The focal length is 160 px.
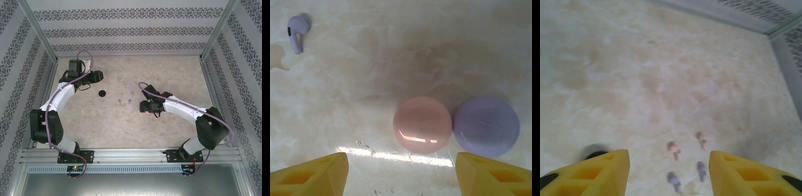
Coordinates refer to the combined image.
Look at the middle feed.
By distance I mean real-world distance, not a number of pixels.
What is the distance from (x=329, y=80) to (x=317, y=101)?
0.082 ft

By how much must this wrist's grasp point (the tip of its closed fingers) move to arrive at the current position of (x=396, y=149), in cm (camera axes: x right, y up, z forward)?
(-0.5, -1.2, 6.1)

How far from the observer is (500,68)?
131mm

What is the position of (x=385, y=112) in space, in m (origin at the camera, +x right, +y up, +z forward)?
(-0.015, -0.012, 0.152)

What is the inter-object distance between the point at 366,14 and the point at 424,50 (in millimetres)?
61

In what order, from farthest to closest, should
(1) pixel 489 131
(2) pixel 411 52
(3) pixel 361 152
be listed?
(3) pixel 361 152
(2) pixel 411 52
(1) pixel 489 131

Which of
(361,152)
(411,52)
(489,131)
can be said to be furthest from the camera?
(361,152)

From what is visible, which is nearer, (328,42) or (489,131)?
(489,131)

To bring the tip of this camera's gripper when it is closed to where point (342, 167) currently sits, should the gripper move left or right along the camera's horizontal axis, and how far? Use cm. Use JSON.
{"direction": "left", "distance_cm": 3.2}

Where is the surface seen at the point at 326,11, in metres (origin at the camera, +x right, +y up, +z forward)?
(-0.068, 0.082, 0.147)

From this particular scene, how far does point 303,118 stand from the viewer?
0.545 feet

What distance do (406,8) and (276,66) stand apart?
0.465 feet

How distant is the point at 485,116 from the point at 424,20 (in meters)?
0.093

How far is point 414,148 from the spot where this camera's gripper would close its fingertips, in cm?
4.1

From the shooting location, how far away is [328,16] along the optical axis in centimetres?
14.8

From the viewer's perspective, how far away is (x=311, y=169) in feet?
0.234

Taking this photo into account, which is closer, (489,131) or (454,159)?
(489,131)

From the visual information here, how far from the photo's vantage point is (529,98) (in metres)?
0.131

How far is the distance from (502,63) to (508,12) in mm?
39

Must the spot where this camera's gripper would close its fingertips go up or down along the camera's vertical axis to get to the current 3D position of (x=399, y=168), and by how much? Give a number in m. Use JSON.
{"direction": "down", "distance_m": 0.032}

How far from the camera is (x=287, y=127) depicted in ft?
0.560

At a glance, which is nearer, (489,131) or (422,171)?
(489,131)

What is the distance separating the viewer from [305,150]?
0.171m

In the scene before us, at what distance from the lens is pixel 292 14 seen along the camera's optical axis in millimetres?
153

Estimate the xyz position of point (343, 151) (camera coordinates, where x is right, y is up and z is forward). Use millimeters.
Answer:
(-59, -53, 164)

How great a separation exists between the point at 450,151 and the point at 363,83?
102 millimetres

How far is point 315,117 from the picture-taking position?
0.164 m
